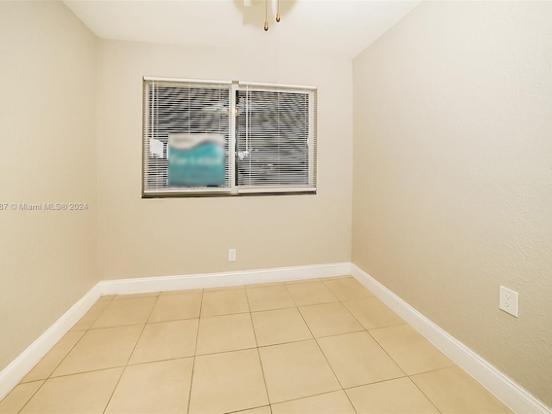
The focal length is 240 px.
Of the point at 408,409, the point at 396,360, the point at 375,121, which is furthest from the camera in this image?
the point at 375,121

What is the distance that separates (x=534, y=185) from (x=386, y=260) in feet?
4.08

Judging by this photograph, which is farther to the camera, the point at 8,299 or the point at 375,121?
the point at 375,121

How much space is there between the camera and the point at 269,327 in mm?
1845

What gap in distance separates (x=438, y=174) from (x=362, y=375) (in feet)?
4.44

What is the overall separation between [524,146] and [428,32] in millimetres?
1070

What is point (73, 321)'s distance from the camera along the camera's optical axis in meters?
1.86

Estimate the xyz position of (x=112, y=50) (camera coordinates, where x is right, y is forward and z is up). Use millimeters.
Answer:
(-1511, 2225, 1448)

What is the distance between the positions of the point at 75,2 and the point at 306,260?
2.93 metres

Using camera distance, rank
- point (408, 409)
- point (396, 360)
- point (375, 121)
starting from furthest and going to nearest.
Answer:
1. point (375, 121)
2. point (396, 360)
3. point (408, 409)

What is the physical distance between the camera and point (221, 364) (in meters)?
1.47

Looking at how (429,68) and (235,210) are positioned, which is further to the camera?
(235,210)

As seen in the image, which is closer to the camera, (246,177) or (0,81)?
(0,81)

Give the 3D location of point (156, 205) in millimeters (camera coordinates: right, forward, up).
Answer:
(-1167, 2367, 14)

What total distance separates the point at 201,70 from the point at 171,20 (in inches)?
18.1

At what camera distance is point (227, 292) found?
242cm

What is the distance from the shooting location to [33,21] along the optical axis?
1468 millimetres

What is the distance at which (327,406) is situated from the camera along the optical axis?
120 cm

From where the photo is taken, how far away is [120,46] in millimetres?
2236

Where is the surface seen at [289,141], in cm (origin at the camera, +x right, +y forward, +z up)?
(14, 261, 70)

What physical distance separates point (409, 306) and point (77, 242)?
8.88 feet

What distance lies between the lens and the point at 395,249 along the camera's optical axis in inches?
82.2

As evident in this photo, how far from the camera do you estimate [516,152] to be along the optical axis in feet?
3.95
